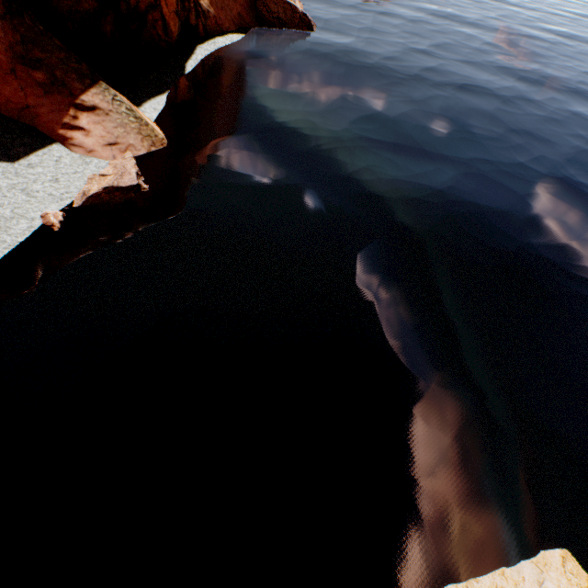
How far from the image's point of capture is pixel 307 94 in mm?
18125

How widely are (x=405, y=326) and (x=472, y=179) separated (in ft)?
34.4

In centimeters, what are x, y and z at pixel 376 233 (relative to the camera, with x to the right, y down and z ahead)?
(320, -234, 1144)

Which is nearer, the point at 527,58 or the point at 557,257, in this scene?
the point at 557,257

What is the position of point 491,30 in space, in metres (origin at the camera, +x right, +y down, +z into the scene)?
(24.94, -33.15, 37.03)

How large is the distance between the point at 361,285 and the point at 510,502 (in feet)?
21.3

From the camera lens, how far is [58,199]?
999 centimetres

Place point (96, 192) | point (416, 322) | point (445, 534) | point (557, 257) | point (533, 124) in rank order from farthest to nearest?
point (533, 124) → point (557, 257) → point (96, 192) → point (416, 322) → point (445, 534)

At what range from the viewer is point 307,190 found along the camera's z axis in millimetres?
12438

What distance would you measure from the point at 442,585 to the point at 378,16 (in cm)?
4652

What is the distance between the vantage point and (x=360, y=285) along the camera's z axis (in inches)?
386

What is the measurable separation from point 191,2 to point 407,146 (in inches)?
661

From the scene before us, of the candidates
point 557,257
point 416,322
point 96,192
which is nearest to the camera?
point 416,322

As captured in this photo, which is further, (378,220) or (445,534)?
(378,220)

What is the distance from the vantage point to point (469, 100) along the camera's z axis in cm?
2145

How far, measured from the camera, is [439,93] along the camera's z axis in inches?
845

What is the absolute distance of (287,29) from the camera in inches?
992

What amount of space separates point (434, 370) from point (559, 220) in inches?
450

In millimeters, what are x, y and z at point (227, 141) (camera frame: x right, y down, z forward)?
(-3128, -7183, 13805)

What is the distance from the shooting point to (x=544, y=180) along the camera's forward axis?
624 inches

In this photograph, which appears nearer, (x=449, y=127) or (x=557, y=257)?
(x=557, y=257)

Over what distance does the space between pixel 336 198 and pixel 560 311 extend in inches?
361

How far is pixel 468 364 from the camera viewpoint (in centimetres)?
863
